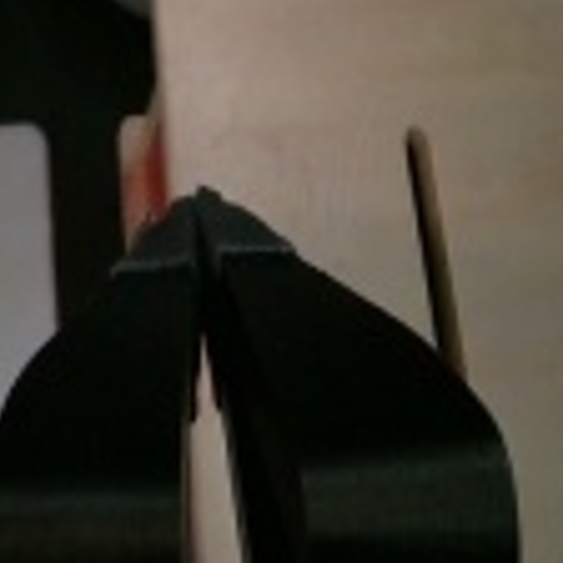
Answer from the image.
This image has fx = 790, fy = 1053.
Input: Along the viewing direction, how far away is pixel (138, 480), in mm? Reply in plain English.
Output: From the lens, pixel (138, 480) is about 74 mm away.
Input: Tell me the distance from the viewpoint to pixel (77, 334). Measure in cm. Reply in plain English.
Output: The estimated depth of pixel (77, 334) from the camera is 9.3 cm.
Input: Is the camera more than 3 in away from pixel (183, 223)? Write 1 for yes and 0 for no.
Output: 1
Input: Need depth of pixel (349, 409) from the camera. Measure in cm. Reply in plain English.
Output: The estimated depth of pixel (349, 409) from the camera is 8.2 cm.
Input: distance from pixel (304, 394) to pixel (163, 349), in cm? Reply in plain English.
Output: The direct distance between pixel (304, 394) and pixel (163, 349) works out to 1.7 cm.
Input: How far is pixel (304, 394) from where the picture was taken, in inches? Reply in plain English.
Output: Measured from the camera, pixel (304, 394) is 3.3 in away.
